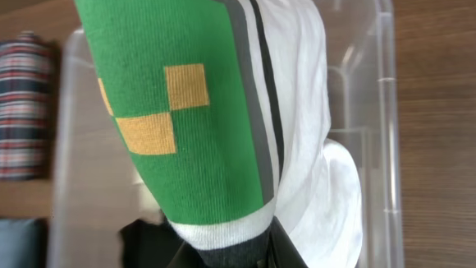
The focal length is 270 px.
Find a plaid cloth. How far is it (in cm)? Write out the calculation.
Position in the image: (16, 65)
Opposite edges: (17, 39), (17, 179)
Span in the image = 179 - 39 = 140 px
True span ≈ 21.1 cm
Depth = focal length * true span / span in the image = 270 * 21.1 / 140 = 40.7 cm
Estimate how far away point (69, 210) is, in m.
0.247
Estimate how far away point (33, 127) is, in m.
0.401
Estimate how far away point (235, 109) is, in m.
0.067
